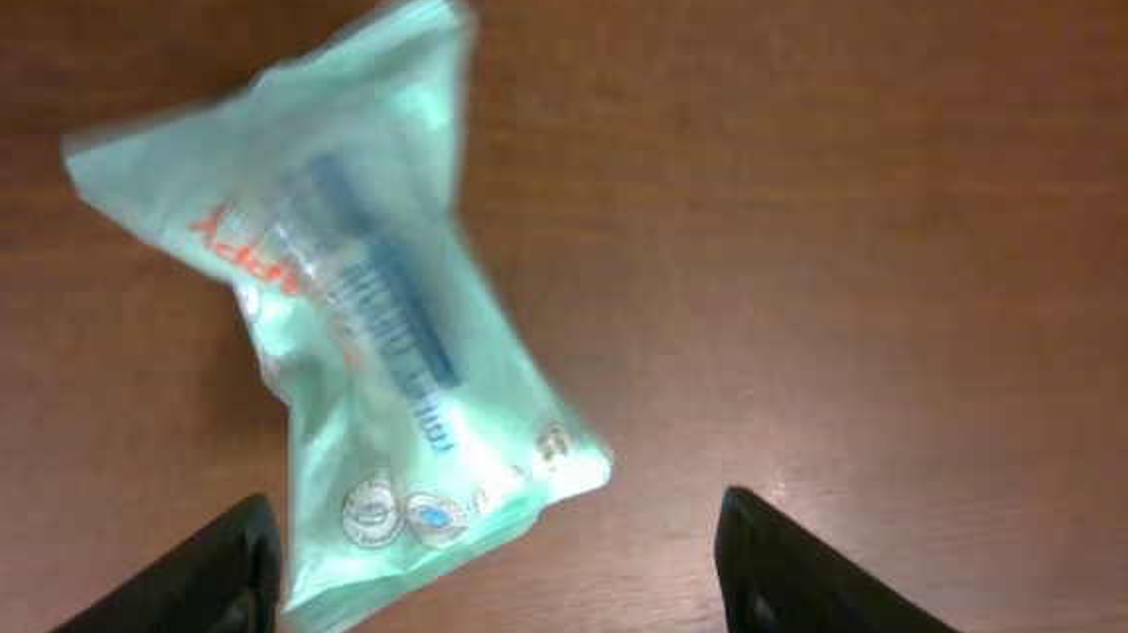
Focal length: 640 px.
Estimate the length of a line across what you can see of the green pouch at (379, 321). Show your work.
Actual span ≈ 11.5 cm
Endpoints: (262, 75), (487, 549)
Span in pixels = √((487 - 262)² + (549 - 75)²) = 525 px
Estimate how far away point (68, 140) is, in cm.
15.5
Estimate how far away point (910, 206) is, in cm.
20.5
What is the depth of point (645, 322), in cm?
19.1
